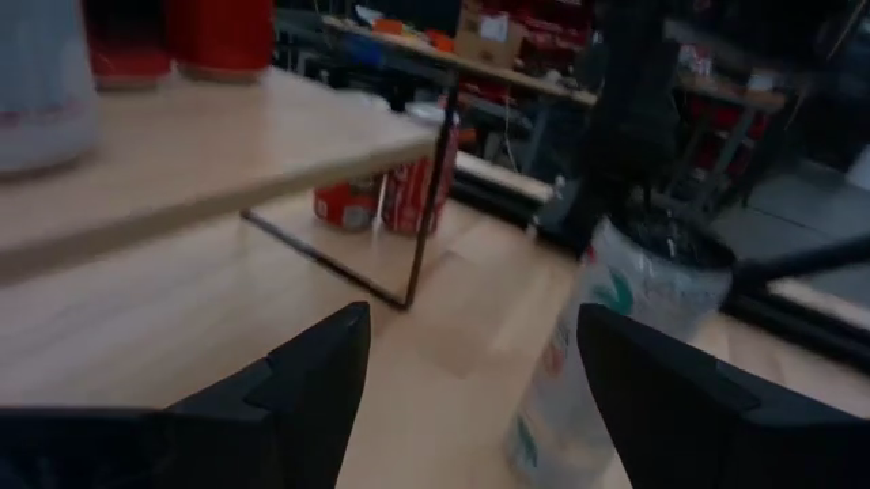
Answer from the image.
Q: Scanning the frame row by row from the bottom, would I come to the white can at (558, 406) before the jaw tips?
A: yep
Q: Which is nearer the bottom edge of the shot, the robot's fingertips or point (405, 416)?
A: point (405, 416)
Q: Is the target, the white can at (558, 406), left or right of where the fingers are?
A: right
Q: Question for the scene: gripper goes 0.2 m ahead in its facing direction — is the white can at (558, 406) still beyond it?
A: nope
